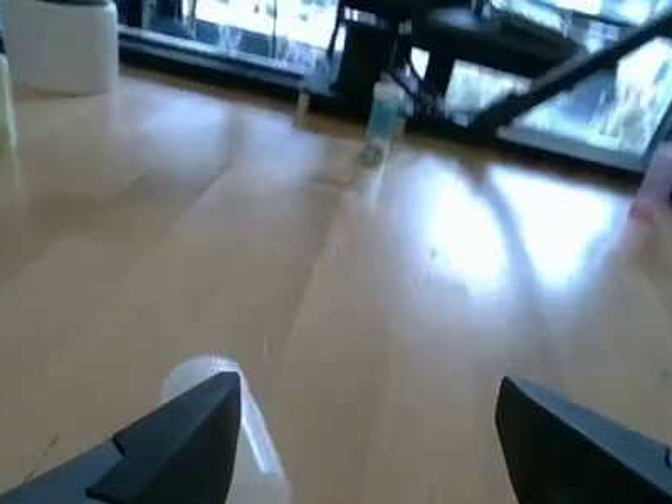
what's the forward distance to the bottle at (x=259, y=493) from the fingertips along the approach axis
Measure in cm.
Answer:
5.2
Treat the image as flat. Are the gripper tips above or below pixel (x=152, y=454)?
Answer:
above
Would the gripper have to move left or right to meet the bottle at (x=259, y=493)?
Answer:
left
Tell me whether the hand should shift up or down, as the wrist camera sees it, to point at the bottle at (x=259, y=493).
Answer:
down
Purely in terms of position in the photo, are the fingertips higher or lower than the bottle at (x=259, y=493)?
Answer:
higher
